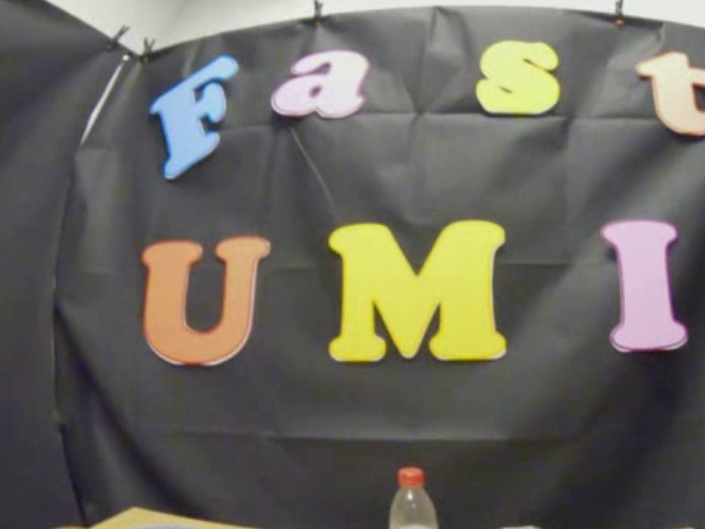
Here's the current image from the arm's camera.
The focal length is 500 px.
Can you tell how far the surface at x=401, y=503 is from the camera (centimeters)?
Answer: 55 centimeters
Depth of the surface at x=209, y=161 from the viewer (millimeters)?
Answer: 1185 millimeters
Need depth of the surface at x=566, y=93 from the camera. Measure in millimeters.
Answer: 1036 millimeters
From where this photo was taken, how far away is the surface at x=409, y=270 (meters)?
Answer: 1.02 meters
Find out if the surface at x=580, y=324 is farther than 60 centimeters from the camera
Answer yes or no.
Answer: yes
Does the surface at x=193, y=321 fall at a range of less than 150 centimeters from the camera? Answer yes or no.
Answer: yes
